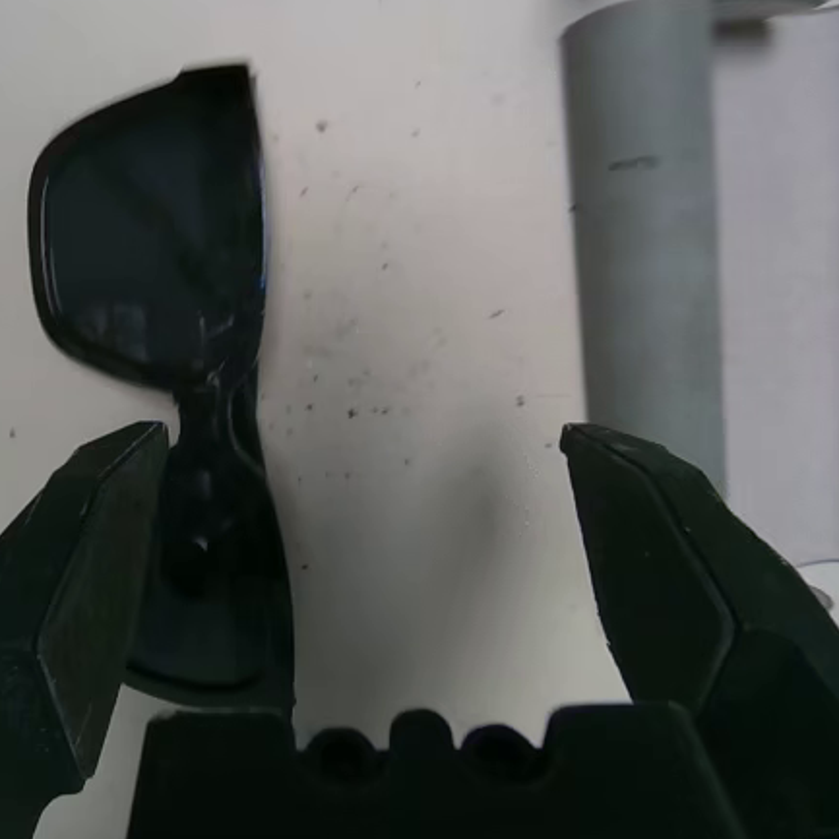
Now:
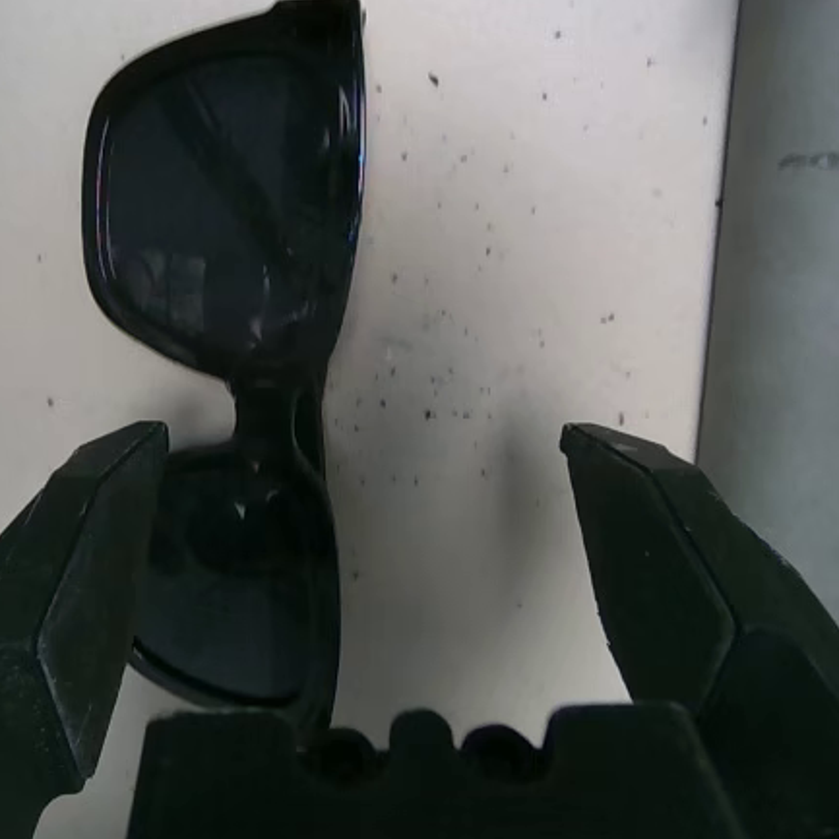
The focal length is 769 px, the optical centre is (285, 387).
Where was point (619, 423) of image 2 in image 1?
[519, 406]
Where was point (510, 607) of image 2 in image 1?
[447, 583]
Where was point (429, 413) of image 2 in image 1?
[352, 412]
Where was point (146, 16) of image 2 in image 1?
[72, 93]
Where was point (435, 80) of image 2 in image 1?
[322, 128]
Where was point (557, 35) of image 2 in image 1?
[418, 84]
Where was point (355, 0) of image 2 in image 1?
[244, 67]
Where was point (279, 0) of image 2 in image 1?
[183, 71]
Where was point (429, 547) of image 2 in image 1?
[367, 534]
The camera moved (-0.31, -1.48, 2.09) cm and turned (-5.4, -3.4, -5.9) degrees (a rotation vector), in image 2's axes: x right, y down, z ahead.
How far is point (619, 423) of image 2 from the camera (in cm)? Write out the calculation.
Same point in image 1: (519, 406)
Lens distortion: small
Without the rotation = (519, 406) rotated by (5.4, 3.4, 5.9) degrees = (570, 360)
Shift in y = 360 - 423 = -63 px
Pixels from centre = 360 - 387 = -27 px
Depth = (focal length * move down - pixels from centre * move ahead) / shift = (769 * (-1.48) - (-27) * 2.09) / (-63) = (-1138.12 - (-56.43)) / (-63) = -1081.69 / (-63) = 17.2 cm
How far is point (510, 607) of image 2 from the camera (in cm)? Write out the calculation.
Same point in image 1: (447, 583)
Lens distortion: small
Without the rotation = (447, 583) rotated by (5.4, 3.4, 5.9) degrees = (474, 527)
Shift in y = 527 - 607 = -80 px
Pixels from centre = 527 - 387 = 140 px
Depth = (focal length * move down - pixels from centre * move ahead) / shift = (769 * (-1.48) - 140 * 2.09) / (-80) = (-1138.12 - 292.6) / (-80) = -1430.72 / (-80) = 17.9 cm
